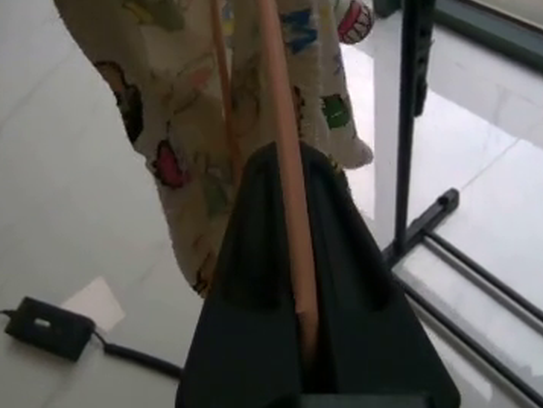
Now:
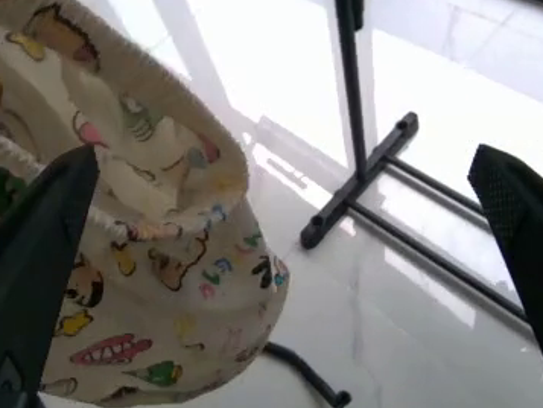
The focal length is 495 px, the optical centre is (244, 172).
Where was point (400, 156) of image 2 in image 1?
[438, 230]
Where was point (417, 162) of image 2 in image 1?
[453, 239]
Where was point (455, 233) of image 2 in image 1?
[488, 315]
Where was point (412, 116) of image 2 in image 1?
[454, 192]
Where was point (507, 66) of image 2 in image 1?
out of view
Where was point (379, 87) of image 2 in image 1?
[423, 158]
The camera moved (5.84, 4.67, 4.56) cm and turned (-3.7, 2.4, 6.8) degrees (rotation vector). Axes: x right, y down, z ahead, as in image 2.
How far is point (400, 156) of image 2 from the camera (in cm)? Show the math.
Same point in image 1: (438, 230)
Lens distortion: small
Without the rotation = (438, 230) rotated by (3.7, -2.4, -6.8) degrees = (417, 176)
Parallax in y = 176 - 156 = 20 px
Pixels from centre = 176 - 172 = 4 px
Depth = (focal length · move down - pixels from centre · move ahead) / parallax = (495 · 4.67 - 4 · 4.56) / 20 = (2311.65 - 18.24) / 20 = 2293.41 / 20 = 114.7 cm
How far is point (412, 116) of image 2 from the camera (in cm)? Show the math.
Same point in image 1: (454, 192)
Lens distortion: small
Without the rotation = (454, 192) rotated by (3.7, -2.4, -6.8) degrees = (429, 137)
Parallax in y = 137 - 116 = 21 px
Pixels from centre = 137 - 172 = -35 px
Depth = (focal length · move down - pixels from centre · move ahead) / parallax = (495 · 4.67 - (-35) · 4.56) / 21 = (2311.65 - (-159.6)) / 21 = 2471.25 / 21 = 117.7 cm
